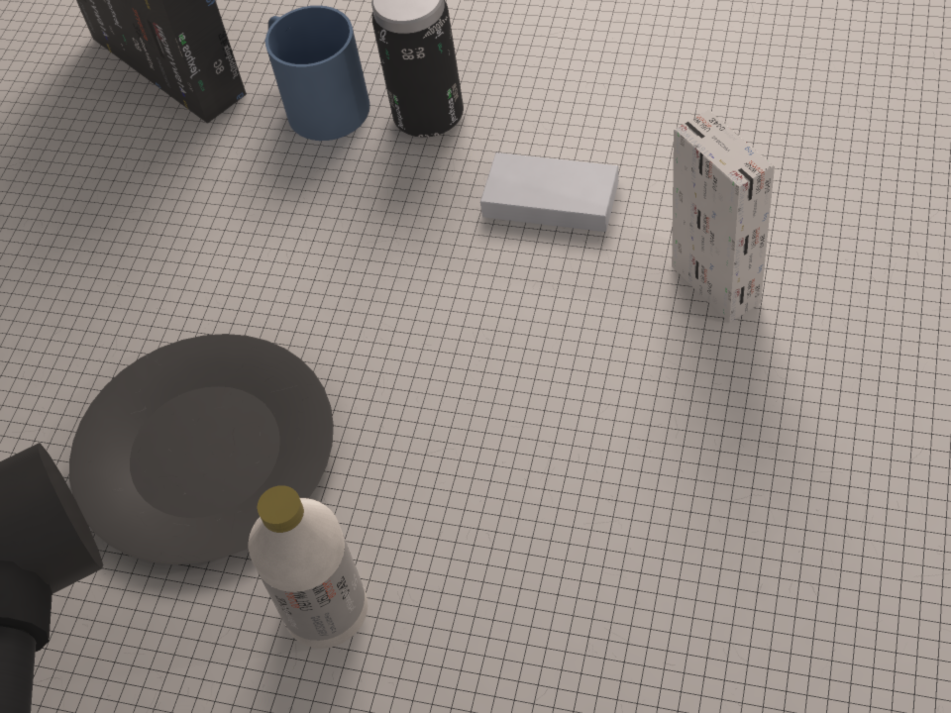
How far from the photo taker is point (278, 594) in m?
1.015

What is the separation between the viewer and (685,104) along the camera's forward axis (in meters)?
1.374

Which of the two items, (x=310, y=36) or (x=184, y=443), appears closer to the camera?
(x=184, y=443)

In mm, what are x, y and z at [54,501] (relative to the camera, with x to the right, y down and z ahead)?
(-275, 95, 920)

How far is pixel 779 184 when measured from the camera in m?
1.303

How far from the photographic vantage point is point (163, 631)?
3.634ft

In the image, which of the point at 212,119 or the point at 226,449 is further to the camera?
the point at 212,119

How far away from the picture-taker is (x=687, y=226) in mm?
1188

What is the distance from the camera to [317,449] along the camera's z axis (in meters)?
1.173

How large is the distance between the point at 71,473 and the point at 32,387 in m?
0.119

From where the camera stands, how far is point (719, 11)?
4.735ft

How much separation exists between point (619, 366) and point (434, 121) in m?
0.327

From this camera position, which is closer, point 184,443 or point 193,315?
point 184,443

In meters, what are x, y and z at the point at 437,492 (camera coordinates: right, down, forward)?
(-0.031, 0.112, 1.153)

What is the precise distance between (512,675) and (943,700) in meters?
0.312

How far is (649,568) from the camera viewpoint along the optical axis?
109.4 centimetres

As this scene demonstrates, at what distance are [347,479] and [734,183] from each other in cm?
39.7
